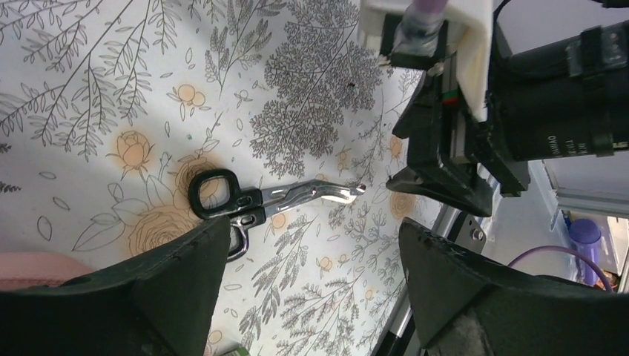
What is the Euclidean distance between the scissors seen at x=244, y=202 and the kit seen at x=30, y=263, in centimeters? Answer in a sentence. Measured point to point, the scissors seen at x=244, y=202 and the kit seen at x=30, y=263 are 11.3 cm apart.
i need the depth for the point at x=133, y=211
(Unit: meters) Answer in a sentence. Measured from the camera, the point at x=133, y=211 is 0.179 m away.
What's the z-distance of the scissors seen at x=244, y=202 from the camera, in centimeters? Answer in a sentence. The estimated depth of the scissors seen at x=244, y=202 from the camera is 21.5 cm.
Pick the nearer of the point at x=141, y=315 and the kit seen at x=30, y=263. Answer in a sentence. The nearer to the camera, of the point at x=141, y=315 and the kit seen at x=30, y=263, is the point at x=141, y=315.
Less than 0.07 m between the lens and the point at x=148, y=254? No
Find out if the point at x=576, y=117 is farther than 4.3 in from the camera Yes
